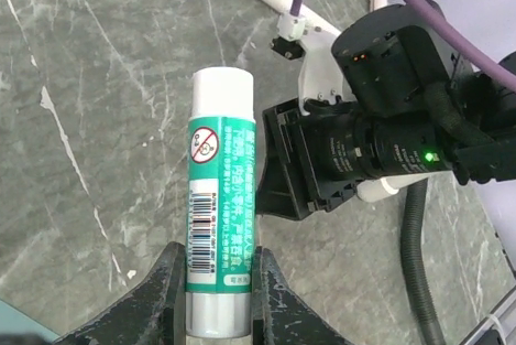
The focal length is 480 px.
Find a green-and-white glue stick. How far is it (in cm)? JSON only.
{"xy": [221, 196], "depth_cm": 12.7}
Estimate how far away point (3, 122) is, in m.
0.38
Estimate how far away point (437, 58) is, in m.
0.28
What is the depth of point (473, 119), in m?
0.30
